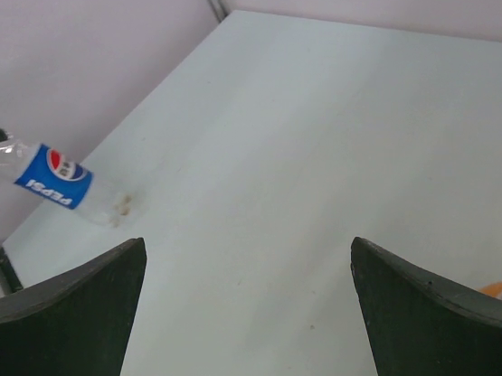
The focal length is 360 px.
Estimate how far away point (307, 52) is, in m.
0.621
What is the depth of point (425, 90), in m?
0.478
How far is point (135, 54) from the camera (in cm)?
76.4
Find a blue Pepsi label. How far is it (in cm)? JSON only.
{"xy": [53, 176], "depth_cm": 46.7}
